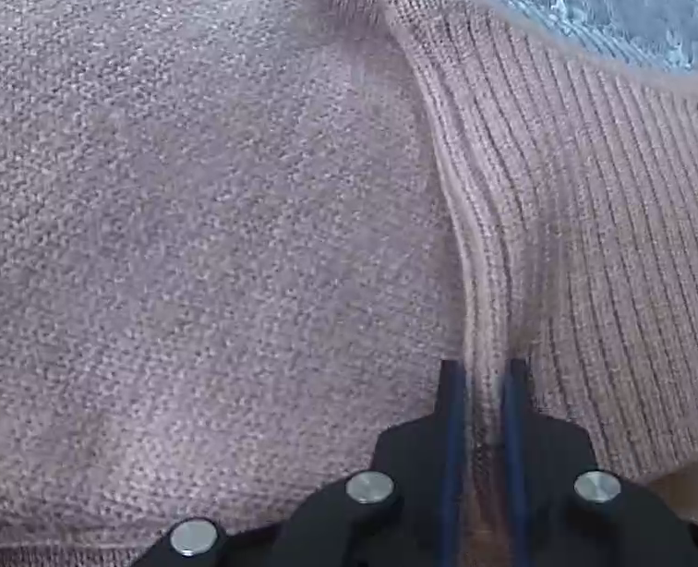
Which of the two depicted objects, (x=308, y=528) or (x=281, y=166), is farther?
(x=281, y=166)

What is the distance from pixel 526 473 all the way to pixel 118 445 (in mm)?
69

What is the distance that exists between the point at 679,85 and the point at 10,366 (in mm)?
263

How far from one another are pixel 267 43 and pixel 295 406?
0.277ft

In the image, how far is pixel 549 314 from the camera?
13.4 centimetres

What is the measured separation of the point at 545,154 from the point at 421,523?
0.351 ft

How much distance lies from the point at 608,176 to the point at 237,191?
0.363ft

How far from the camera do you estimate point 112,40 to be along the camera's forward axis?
0.108 meters

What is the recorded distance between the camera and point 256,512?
0.097 m

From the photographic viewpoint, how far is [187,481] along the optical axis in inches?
3.67

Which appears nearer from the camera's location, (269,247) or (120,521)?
(120,521)

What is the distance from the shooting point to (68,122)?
9.9cm

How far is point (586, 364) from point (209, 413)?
93 mm

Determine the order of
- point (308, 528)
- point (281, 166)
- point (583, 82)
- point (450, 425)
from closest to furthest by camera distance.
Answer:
point (308, 528) → point (450, 425) → point (281, 166) → point (583, 82)

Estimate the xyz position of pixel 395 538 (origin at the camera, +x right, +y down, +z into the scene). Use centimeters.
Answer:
(0.5, 3.7, 7.7)

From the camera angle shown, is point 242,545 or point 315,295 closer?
point 242,545

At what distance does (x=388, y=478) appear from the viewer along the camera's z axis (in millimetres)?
85

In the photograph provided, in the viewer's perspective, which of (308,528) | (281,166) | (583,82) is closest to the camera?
(308,528)

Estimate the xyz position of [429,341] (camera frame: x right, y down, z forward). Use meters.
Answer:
(0.018, 0.013, 0.124)

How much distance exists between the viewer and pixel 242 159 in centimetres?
11.9

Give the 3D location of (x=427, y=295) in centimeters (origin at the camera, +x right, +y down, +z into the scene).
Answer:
(1.8, 0.3, 12.9)

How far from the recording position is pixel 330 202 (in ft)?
0.414

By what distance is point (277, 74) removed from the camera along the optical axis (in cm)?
12.9
